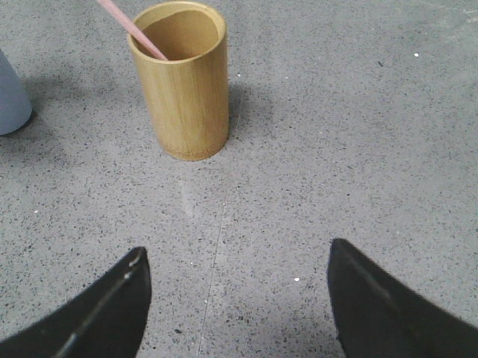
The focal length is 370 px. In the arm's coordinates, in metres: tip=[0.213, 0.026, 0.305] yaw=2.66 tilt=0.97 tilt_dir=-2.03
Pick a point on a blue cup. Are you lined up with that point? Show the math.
Blue cup: pixel (16, 106)
Where the gripper would land if it went straight down: below the picture
Error right in the picture ≈ -0.232 m
Error up in the picture ≈ 0.230 m
Picture right, in the arm's axes = (cos(yaw), sin(yaw)) = (cos(2.66), sin(2.66)) = (-0.886, 0.463)
Picture up, in the arm's axes = (-sin(yaw), cos(yaw)) = (-0.463, -0.886)
Move = error right · picture right + error up · picture up = -0.232 · (-0.886, 0.463) + 0.230 · (-0.463, -0.886) = (0.099, -0.311) m
Target = tip + move = (0.213, 0.026) + (0.099, -0.311) = (0.312, -0.285) m
Length of the move = √(0.099² + (-0.311)²) = 0.326 m
Lined up (within 0.02 m)? 0.326 ≥ 0.02, so no
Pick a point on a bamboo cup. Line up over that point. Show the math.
Bamboo cup: pixel (184, 87)
Where the gripper would land if it went straight down: below the picture
Error right in the picture ≈ -0.049 m
Error up in the picture ≈ 0.186 m
Picture right, in the arm's axes = (cos(yaw), sin(yaw)) = (cos(2.66), sin(2.66)) = (-0.886, 0.463)
Picture up, in the arm's axes = (-sin(yaw), cos(yaw)) = (-0.463, -0.886)
Move = error right · picture right + error up · picture up = -0.049 · (-0.886, 0.463) + 0.186 · (-0.463, -0.886) = (-0.043, -0.187) m
Target = tip + move = (0.213, 0.026) + (-0.043, -0.187) = (0.170, -0.161) m
Length of the move = √((-0.043)² + (-0.187)²) = 0.192 m
Lined up already (within 0.02 m)? 0.192 ≥ 0.02, so no
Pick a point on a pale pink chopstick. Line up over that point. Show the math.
Pale pink chopstick: pixel (150, 48)
Where the gripper would land if it went straight down: below the picture
Error right in the picture ≈ -0.076 m
Error up in the picture ≈ 0.217 m
Picture right, in the arm's axes = (cos(yaw), sin(yaw)) = (cos(2.66), sin(2.66)) = (-0.886, 0.463)
Picture up, in the arm's axes = (-sin(yaw), cos(yaw)) = (-0.463, -0.886)
Move = error right · picture right + error up · picture up = -0.076 · (-0.886, 0.463) + 0.217 · (-0.463, -0.886) = (-0.033, -0.227) m
Target = tip + move = (0.213, 0.026) + (-0.033, -0.227) = (0.180, -0.201) m
Length of the move = √((-0.033)² + (-0.227)²) = 0.229 m
Lined up already (within 0.02 m)? 0.229 ≥ 0.02, so no
